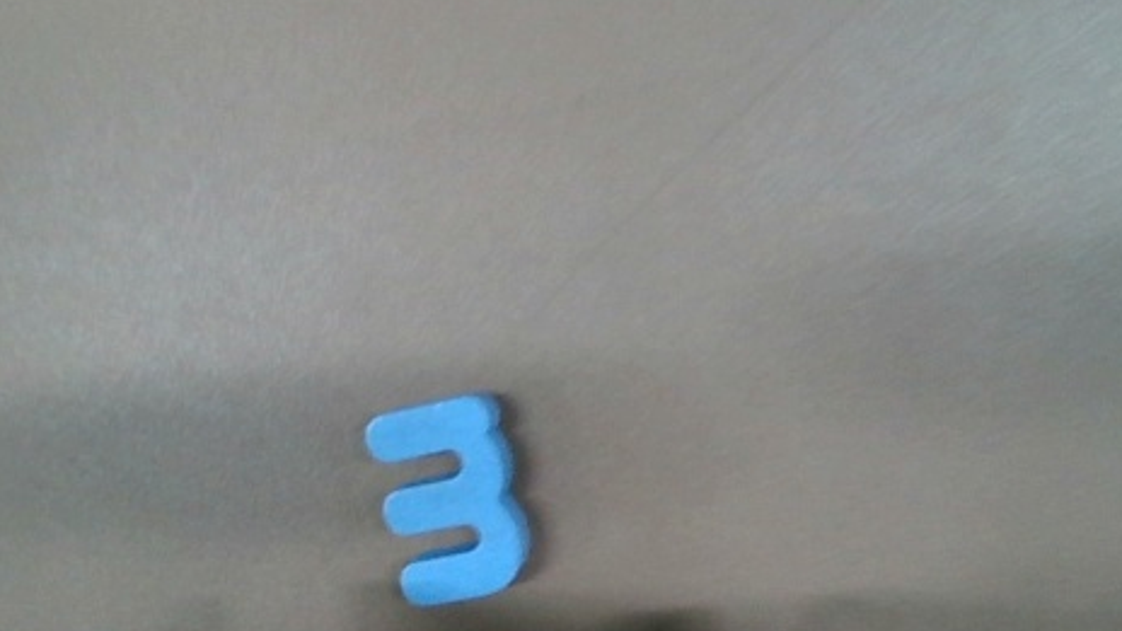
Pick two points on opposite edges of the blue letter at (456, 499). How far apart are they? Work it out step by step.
Real size ≈ 2.5 cm
Edges: (386, 517), (512, 486)
Apparent size = √((512 − 386)² + (517 − 486)²) = 130 px
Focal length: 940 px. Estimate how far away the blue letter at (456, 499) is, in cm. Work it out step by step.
Distance from the camera = focal length × real size / apparent size = 940 × 2.5 / 130 = 18.1 cm
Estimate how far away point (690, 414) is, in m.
0.173
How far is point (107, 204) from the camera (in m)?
0.193
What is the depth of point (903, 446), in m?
0.166
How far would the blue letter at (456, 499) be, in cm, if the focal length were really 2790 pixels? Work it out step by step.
Distance from the camera = focal length × real size / apparent size = 2790 × 2.5 / 130 = 53.7 cm
